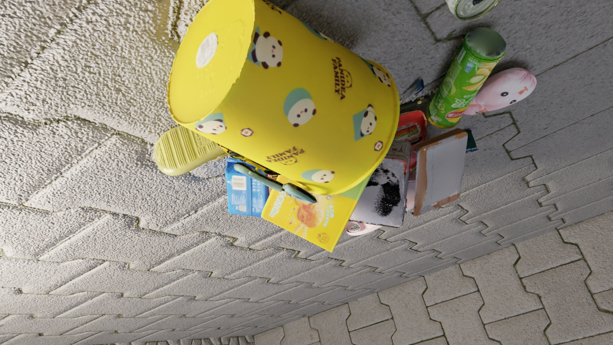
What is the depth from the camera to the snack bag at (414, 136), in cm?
99.6
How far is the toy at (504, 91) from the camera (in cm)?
90.9
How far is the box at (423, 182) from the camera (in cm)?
91.9
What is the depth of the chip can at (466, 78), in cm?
81.6
